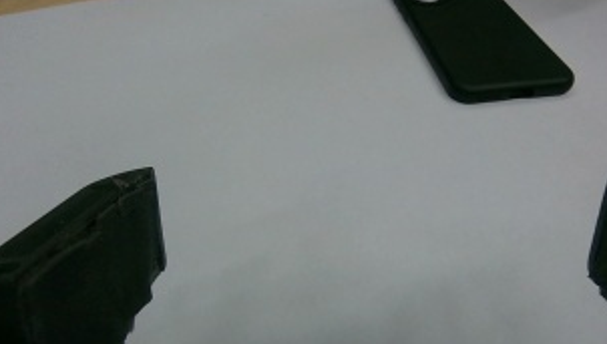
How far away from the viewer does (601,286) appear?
0.274 ft

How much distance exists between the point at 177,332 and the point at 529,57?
24.5cm

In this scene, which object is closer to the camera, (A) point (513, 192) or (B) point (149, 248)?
(B) point (149, 248)

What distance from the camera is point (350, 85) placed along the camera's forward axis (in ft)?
0.862

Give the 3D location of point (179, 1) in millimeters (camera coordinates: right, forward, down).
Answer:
(-96, 350, -134)

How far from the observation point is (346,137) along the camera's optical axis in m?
0.230

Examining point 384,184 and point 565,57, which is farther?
point 565,57

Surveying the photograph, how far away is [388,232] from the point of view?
0.187 meters

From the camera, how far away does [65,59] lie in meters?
0.295

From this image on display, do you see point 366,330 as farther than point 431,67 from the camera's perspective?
No

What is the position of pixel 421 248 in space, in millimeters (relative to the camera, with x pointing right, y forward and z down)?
(50, 180, 32)

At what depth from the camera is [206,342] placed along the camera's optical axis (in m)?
0.158

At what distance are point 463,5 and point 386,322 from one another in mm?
248

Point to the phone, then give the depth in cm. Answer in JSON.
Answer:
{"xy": [479, 31], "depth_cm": 28.2}

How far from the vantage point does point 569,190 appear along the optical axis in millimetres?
197

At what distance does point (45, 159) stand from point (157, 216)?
173 mm

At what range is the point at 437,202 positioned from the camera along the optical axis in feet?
0.644

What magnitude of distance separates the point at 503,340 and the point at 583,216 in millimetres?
76
